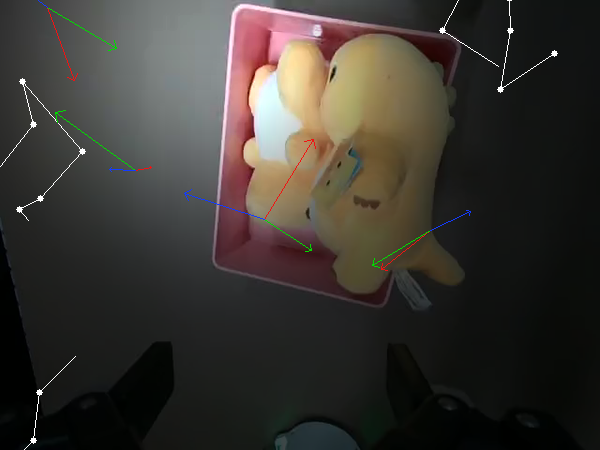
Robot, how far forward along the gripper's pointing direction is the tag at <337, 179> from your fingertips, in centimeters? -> 17.3 cm more.
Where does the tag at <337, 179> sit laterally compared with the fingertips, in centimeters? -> It's 3.6 cm to the right.
